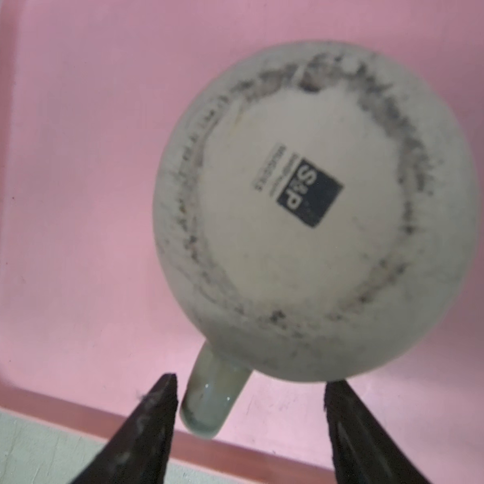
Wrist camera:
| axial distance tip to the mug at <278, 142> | 1.0 cm. |
